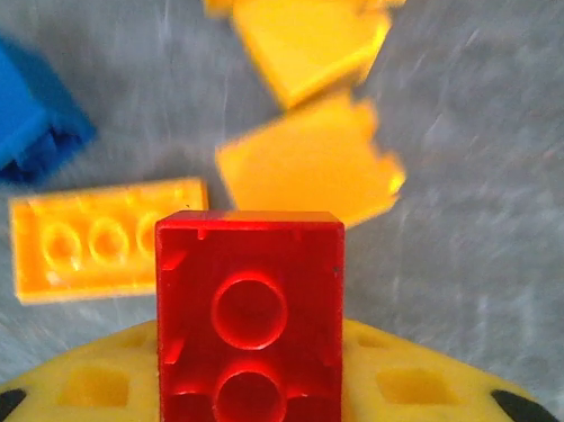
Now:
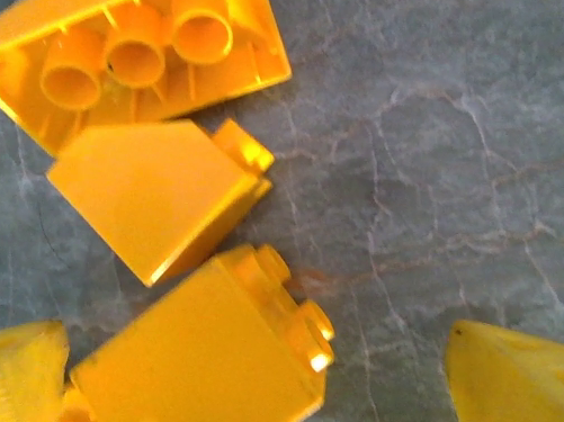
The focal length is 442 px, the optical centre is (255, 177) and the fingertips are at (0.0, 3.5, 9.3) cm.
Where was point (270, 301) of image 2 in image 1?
[372, 139]
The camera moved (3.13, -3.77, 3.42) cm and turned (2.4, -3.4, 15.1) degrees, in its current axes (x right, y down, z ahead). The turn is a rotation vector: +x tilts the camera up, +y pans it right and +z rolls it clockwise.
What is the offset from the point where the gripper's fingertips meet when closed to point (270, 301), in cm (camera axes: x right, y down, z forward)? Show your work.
Match in image 1: (372, 139)
Lens distortion: small
With the camera's turn undone = (372, 139) rotated by (-2.4, 3.4, -15.1) degrees = (388, 124)
Shift in y = 124 - 301 = -177 px
Pixels from centre = 124 - 177 = -53 px
Depth = (focal length * move down - pixels from centre * move ahead) / shift = (442 * (-3.77) - (-53) * 3.42) / (-177) = (-1666.34 - (-181.26)) / (-177) = -1485.08 / (-177) = 8.4 cm
Right of the camera = (x - centre x) * depth / focal length = (270 - 255) * 8.4 / 442 = 0.3 cm
Down from the camera = (y - centre y) * depth / focal length = (301 - 177) * 8.4 / 442 = 2.4 cm
From the fingertips = (right, down, depth) - fingertips = (0.3, 2.4, 8.4) - (0.0, 3.5, 9.3) = (0.3, -1.1, -0.9) cm
Between the fingers? maybe
